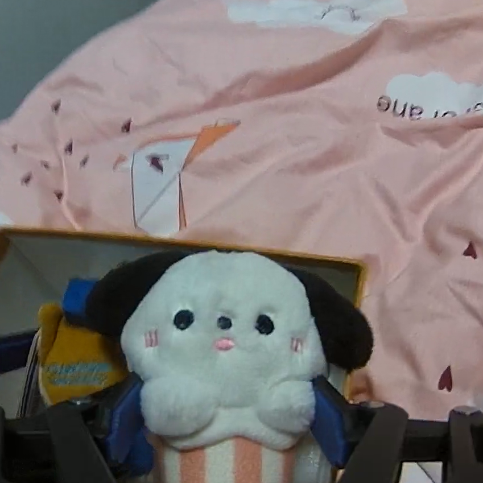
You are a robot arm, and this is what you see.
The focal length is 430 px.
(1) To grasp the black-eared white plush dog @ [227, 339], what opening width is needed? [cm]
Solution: 5.5 cm
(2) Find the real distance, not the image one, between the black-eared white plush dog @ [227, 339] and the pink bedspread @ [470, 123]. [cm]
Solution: 31.8 cm
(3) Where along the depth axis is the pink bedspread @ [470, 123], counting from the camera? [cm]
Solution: 30.5 cm
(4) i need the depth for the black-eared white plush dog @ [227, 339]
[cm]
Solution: 12.0 cm
